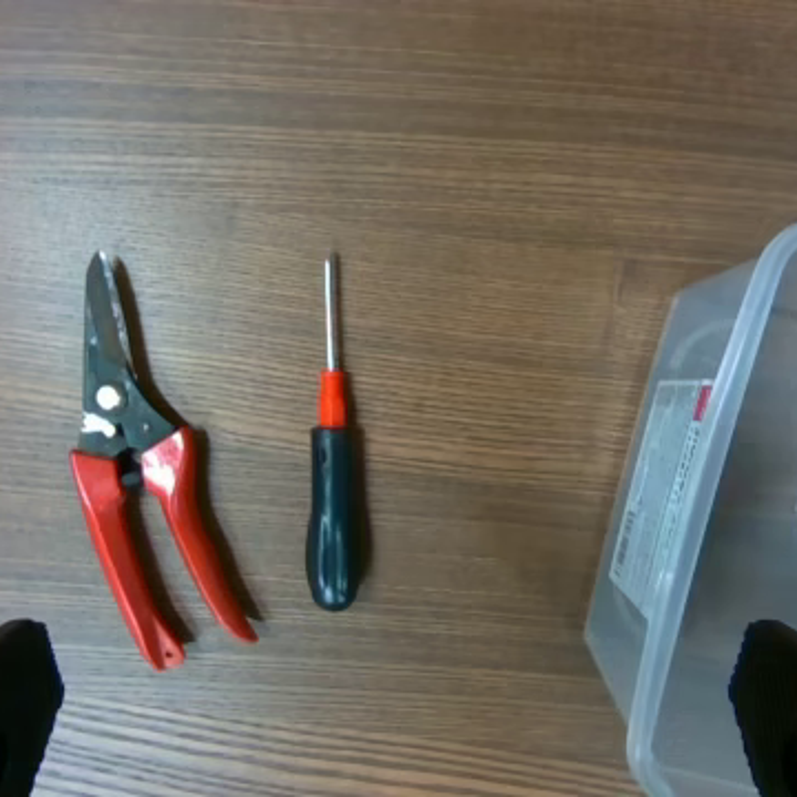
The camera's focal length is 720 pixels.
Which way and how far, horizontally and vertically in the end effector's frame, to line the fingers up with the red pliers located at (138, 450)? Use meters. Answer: Shift 0.107 meters to the left and 0.075 meters down.
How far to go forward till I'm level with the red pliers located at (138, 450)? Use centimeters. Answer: About 18.3 centimeters along the axis.
